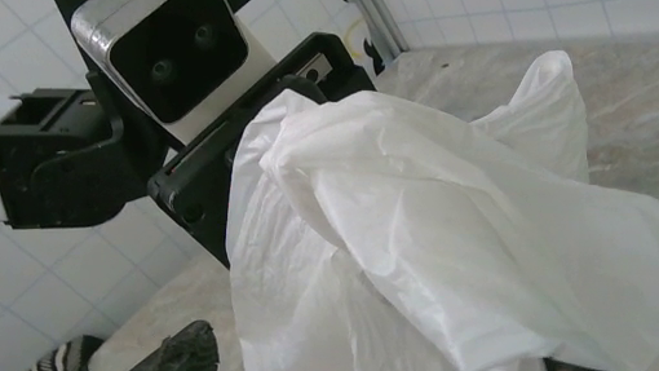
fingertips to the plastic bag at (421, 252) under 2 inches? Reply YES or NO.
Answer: YES
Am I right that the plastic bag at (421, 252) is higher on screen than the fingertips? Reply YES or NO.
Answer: YES
